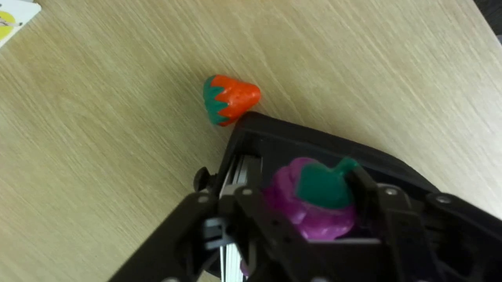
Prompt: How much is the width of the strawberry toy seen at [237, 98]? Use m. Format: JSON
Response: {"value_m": 0.041}

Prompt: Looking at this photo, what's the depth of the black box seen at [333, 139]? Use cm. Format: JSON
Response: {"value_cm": 26.1}

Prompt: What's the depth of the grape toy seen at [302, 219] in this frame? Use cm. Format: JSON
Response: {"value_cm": 13.2}

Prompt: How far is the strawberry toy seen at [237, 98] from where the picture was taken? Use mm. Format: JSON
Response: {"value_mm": 237}

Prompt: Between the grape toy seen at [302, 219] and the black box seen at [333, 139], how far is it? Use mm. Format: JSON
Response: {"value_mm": 143}

